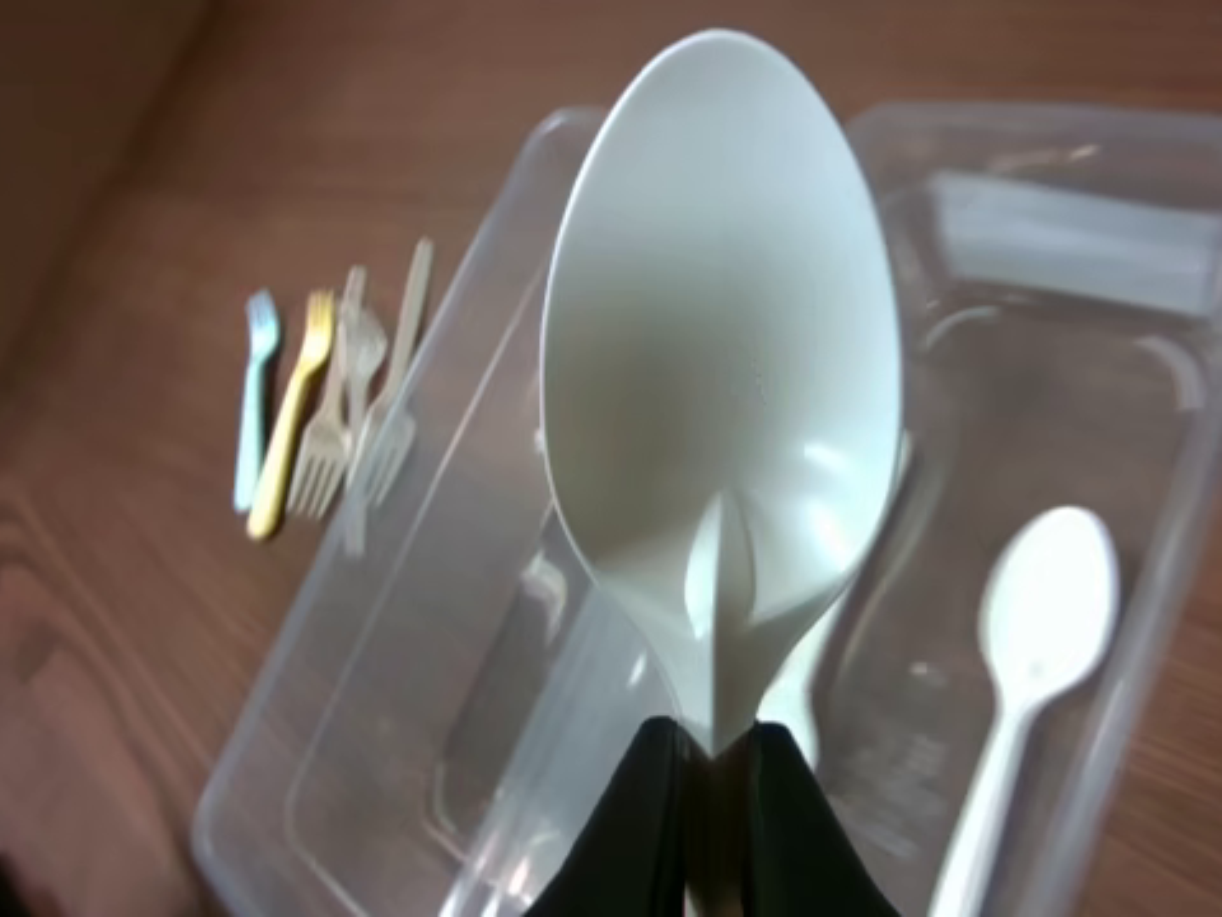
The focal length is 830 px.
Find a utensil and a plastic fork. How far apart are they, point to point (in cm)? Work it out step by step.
Utensil: at (319, 314), depth ≈ 53.0 cm
Plastic fork: at (324, 449), depth ≈ 48.7 cm
Offset across the image ≈ 9.1 cm
Depth offset = 53.0 − 48.7 = 4.3 cm
Distance = √(offset across the image² + depth offset²) = √(9.1² + 4.3²) = 10.1 cm
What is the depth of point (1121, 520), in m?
0.28
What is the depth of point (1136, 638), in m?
0.26
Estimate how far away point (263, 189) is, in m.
0.62
